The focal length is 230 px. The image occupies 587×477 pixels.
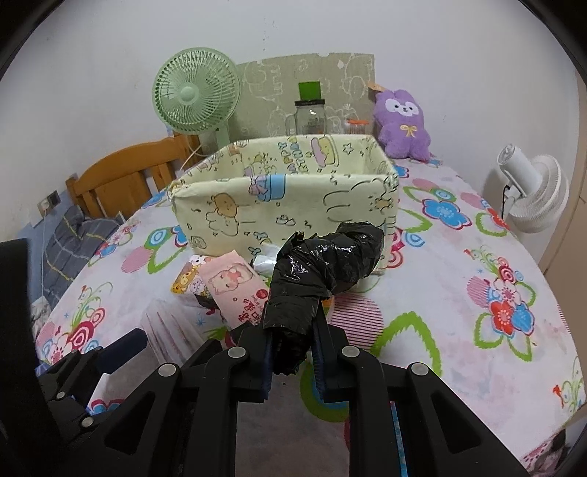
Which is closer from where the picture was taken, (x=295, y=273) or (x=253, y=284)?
(x=295, y=273)

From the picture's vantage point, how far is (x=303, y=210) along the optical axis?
166mm

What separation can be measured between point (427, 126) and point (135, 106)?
0.97 metres

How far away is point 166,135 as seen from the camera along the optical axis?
61.6cm

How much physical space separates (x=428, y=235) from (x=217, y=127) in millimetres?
469

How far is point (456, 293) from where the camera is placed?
0.17 meters

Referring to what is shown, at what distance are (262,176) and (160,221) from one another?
0.918 feet

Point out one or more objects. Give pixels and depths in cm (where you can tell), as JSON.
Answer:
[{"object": "wooden headboard", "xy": [124, 179], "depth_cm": 71.1}, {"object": "mint green desk fan", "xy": [194, 98], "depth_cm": 35.5}, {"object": "white fan", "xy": [531, 190]}, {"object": "black lid", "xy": [310, 102], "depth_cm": 41.6}, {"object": "yellow cartoon-printed tissue pack", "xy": [187, 278], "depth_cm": 18.9}, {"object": "crumpled black plastic bag roll", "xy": [322, 264], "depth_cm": 11.3}]

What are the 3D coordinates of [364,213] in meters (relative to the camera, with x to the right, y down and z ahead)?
(0.053, -0.028, 0.157)

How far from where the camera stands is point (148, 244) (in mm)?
291

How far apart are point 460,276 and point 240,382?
0.719ft

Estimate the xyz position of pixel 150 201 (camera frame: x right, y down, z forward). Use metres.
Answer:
(-0.318, -0.111, 0.428)

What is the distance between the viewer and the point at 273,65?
0.47 meters

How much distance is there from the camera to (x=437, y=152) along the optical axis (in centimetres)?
54.5

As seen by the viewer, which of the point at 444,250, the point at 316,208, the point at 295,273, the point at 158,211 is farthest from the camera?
the point at 158,211

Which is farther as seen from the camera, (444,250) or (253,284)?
(444,250)

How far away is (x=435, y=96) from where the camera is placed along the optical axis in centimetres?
43.7

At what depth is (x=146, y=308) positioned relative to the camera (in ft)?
0.64
